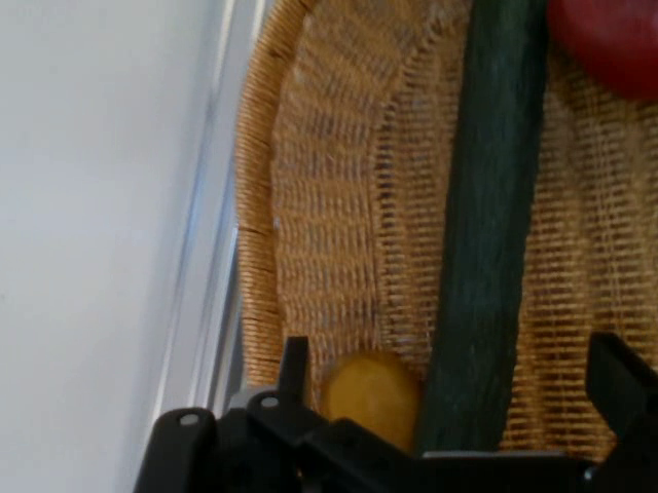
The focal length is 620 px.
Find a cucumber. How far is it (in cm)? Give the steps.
Location: (467, 397)
Edges: (446, 221), (528, 232)
Size in pixels = sqrt((528 - 446)^2 + (232 - 221)^2) = 83 px
Physical size ≈ 3.6 cm
Distance from the camera = focal length * physical size / size in pixels = 620 * 3.6 / 83 = 26.9 cm
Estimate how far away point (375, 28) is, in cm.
35.3
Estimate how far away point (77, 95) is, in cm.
41.9
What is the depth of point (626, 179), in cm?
29.7
